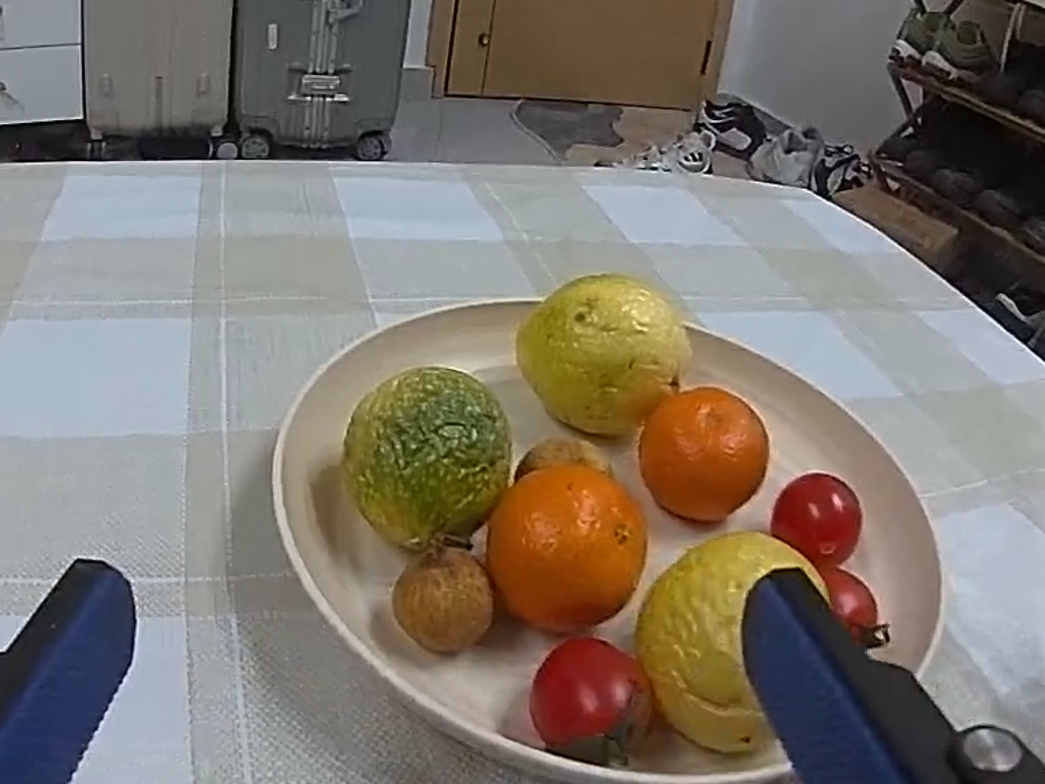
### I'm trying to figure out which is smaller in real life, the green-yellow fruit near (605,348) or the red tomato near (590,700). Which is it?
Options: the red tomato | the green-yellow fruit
the red tomato

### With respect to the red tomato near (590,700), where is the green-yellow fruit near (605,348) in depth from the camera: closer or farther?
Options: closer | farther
farther

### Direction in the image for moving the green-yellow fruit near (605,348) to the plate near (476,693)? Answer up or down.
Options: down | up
down

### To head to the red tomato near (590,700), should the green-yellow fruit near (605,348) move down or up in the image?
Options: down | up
down

